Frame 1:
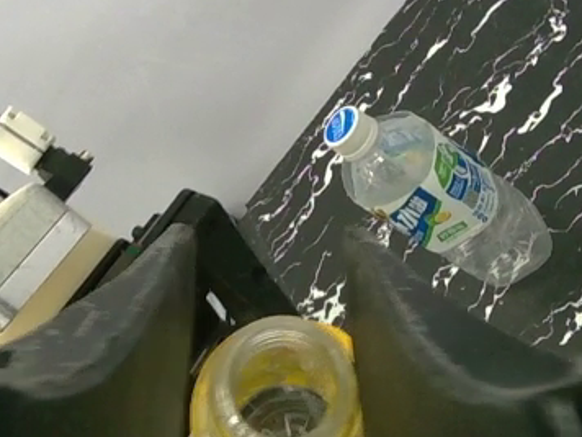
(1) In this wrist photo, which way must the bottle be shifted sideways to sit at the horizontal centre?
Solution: Left.
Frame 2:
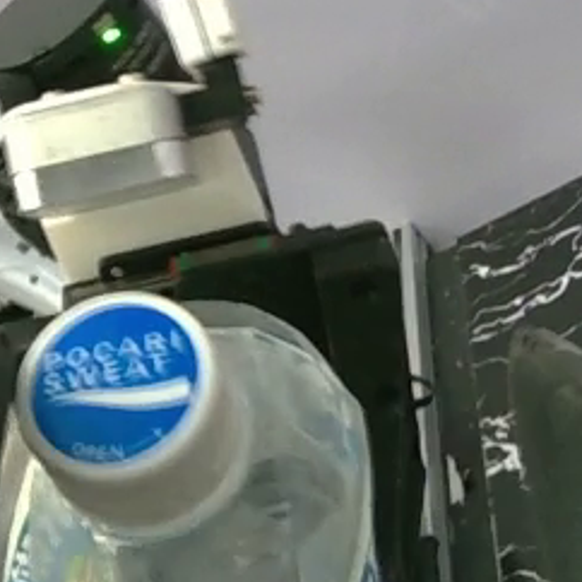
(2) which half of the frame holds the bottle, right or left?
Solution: Left.
